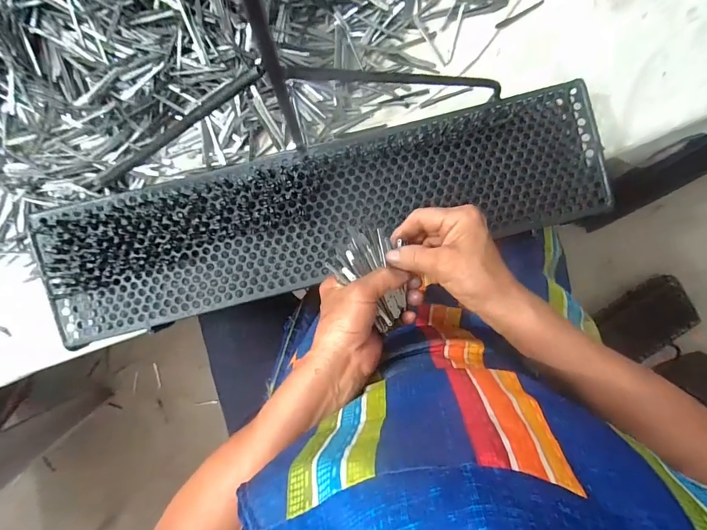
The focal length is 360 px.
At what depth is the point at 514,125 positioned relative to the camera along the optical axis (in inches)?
15.63

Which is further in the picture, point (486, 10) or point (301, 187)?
point (486, 10)

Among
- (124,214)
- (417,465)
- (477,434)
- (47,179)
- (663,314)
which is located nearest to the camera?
(417,465)

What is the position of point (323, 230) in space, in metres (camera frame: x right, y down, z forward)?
(-0.032, -0.037, 0.393)

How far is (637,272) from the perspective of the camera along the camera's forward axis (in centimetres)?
103.1

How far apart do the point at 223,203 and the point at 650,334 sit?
45.43 inches

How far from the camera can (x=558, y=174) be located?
0.398 meters

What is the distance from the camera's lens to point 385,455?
0.608 feet

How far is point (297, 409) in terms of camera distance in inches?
11.52

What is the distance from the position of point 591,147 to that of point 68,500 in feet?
4.935

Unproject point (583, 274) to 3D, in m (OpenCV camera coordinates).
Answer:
(0.655, 0.028, 1.040)

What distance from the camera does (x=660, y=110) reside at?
45.6cm

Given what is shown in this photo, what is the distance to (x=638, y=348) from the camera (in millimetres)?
1014

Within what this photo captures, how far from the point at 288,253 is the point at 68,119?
313 mm

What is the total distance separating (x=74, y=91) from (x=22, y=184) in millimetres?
126

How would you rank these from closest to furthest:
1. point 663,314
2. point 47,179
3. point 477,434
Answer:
point 477,434 < point 47,179 < point 663,314

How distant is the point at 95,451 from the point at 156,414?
19.3 centimetres

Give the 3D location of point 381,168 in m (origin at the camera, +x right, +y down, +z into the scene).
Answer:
(0.030, -0.104, 0.393)

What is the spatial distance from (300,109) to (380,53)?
0.393 ft

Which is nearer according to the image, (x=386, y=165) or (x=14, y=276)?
(x=386, y=165)

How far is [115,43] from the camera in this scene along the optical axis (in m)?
0.414

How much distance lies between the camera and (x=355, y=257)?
337 mm

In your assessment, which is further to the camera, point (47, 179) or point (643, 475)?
point (47, 179)
